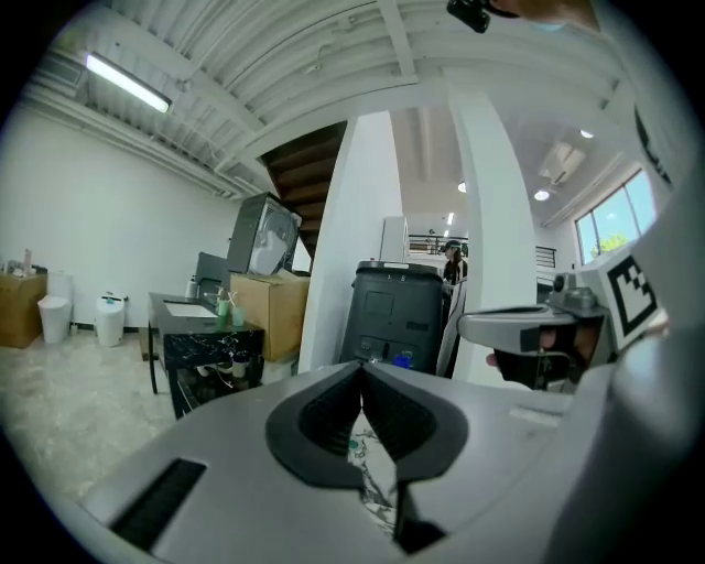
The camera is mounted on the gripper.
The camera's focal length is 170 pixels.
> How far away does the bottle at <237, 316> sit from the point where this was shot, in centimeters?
78.8 centimetres
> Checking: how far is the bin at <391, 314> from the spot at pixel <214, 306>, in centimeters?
130.2 centimetres
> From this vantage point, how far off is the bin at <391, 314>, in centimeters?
87.5 centimetres
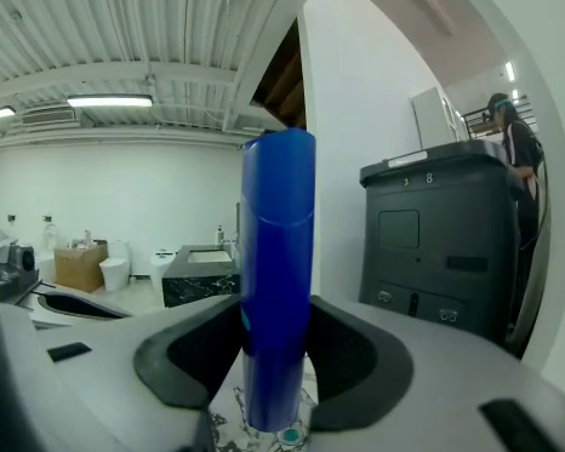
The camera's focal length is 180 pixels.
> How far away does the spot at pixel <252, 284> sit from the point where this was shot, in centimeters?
7.6 centimetres
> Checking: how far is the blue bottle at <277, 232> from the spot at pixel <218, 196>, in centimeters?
340.0 centimetres
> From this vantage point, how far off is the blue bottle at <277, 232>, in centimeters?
6.8 centimetres
